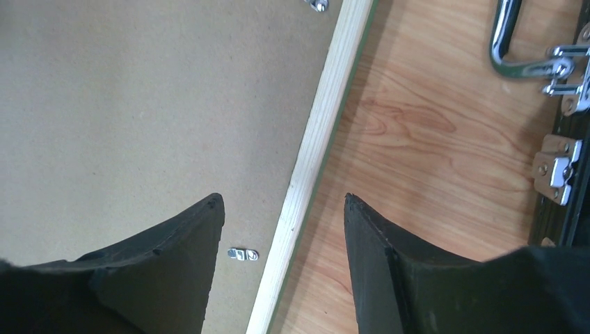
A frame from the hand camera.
[request] Estimate depth: the surface at (40, 17). A rough figure will do.
[reply] Approx. 23 centimeters
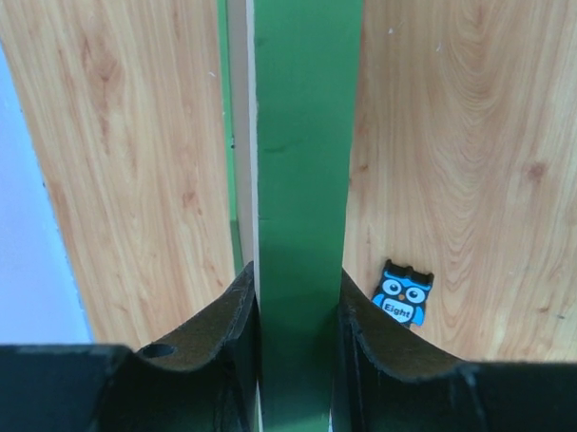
[request] Estimate depth: the surface at (218, 259). A rough figure will do.
[reply] Approx. 50 centimeters
